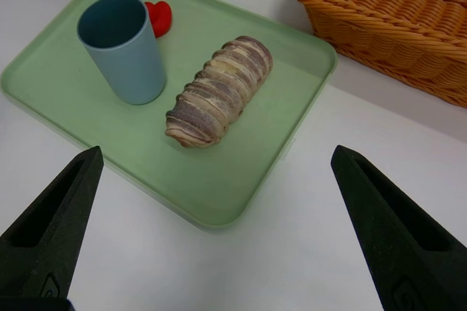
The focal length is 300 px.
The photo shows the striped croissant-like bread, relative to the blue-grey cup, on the right.
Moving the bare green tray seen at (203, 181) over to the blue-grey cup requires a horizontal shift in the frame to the left.
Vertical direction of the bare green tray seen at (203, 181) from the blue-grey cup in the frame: down
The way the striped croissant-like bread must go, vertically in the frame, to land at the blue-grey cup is up.
